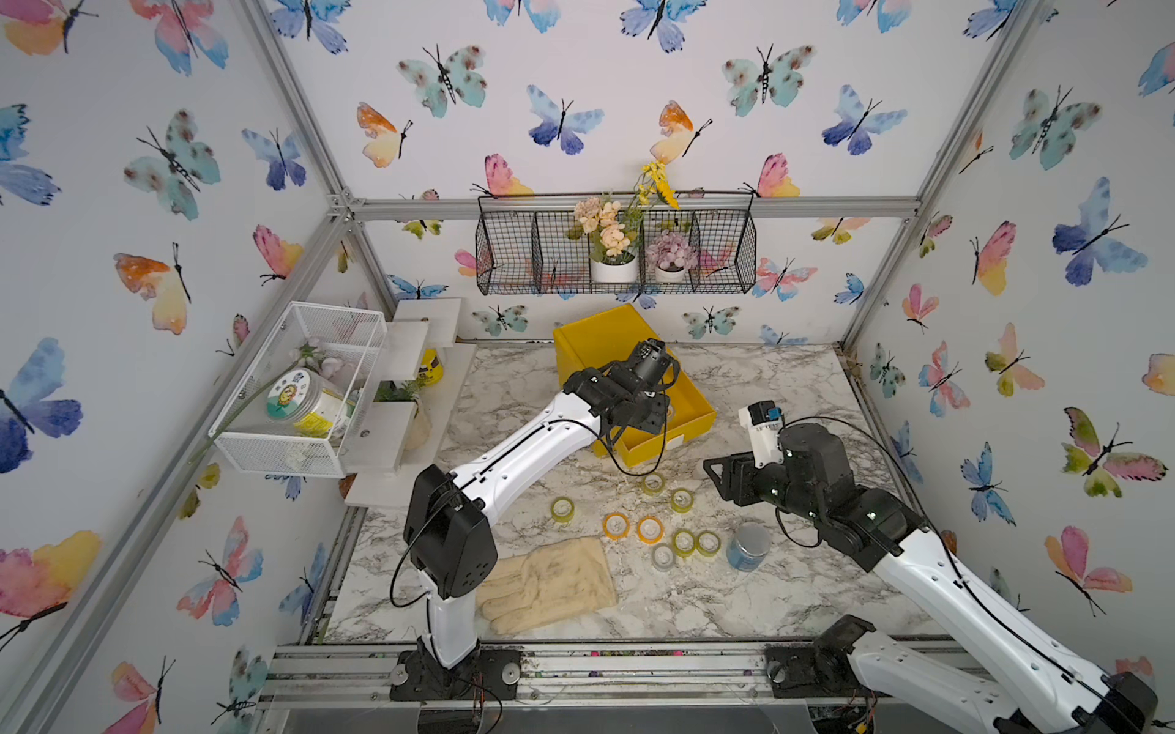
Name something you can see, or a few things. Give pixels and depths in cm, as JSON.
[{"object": "aluminium base rail", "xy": [334, 674], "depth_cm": 76.6}, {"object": "yellow artificial flower stem", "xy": [653, 179], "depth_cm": 83.3}, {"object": "small green plant", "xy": [387, 390], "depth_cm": 98.8}, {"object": "white stepped shelf", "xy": [415, 385], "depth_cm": 97.9}, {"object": "blue tin can", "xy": [749, 545], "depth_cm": 81.2}, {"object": "purple flowers small pot", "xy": [669, 254], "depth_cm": 88.9}]
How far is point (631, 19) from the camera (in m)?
0.74
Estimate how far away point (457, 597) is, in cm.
49.7
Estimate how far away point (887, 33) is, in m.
0.75
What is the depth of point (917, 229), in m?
0.98
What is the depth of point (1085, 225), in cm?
63.7
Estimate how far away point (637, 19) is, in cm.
73.7
